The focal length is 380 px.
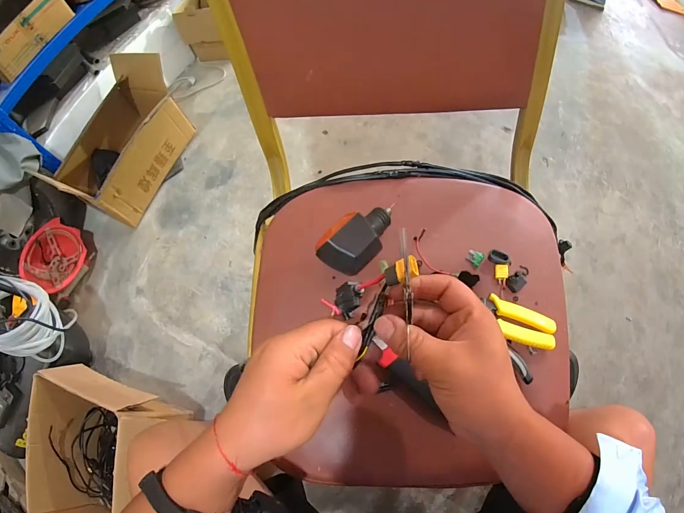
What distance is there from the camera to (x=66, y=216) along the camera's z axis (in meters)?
1.025

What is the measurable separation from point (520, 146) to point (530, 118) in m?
0.053

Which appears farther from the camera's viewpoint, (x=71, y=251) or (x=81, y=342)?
(x=71, y=251)

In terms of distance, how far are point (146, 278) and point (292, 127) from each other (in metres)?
0.628

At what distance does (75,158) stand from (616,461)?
1474 millimetres

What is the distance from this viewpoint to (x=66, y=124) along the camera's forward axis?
942 mm

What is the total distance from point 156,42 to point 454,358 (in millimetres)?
1442

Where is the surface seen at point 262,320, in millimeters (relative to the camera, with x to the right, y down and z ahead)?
(-95, 76, 438)

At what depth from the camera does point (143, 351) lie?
0.919 metres

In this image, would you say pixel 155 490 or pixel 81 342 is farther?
pixel 81 342

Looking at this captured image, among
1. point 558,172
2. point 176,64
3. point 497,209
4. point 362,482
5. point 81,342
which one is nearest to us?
point 362,482

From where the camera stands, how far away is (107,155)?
1.106 m

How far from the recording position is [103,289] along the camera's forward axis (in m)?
1.018

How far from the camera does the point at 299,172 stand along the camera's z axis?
102.0cm

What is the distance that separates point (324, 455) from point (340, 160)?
0.801 m

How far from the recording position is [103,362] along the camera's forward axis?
36.31 inches

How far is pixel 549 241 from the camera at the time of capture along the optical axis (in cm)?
43.0

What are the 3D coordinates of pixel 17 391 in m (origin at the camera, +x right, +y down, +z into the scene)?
(-0.855, 0.329, 0.654)

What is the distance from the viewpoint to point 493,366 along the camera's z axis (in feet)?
0.769

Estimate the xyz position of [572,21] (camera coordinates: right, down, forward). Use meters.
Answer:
(0.999, -1.060, 1.177)

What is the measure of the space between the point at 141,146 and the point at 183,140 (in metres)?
0.166

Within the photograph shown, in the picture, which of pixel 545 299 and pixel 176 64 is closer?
pixel 545 299

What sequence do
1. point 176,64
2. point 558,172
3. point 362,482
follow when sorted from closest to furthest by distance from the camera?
point 362,482, point 558,172, point 176,64
